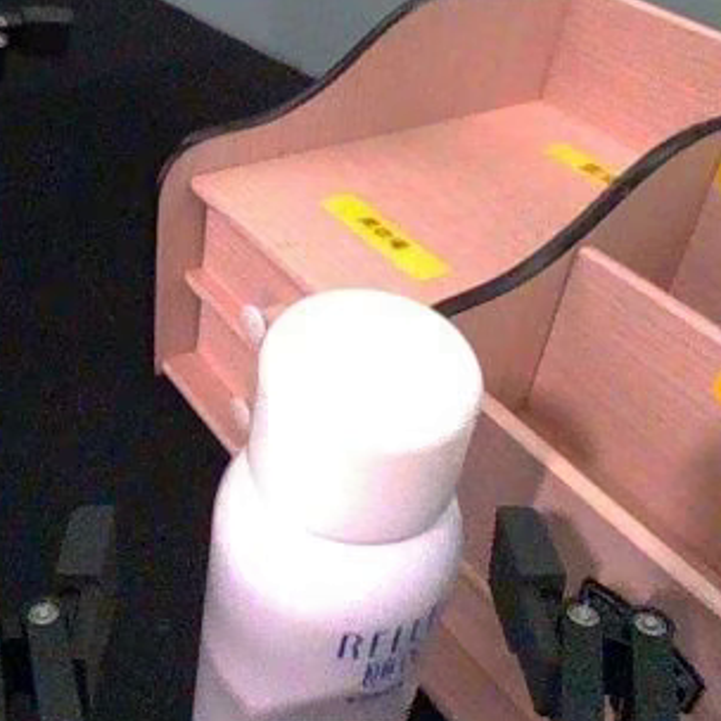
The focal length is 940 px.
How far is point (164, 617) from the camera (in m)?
0.267
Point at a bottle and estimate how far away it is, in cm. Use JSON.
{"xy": [340, 522], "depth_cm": 14.4}
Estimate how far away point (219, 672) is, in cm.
17.2
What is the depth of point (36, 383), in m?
0.344
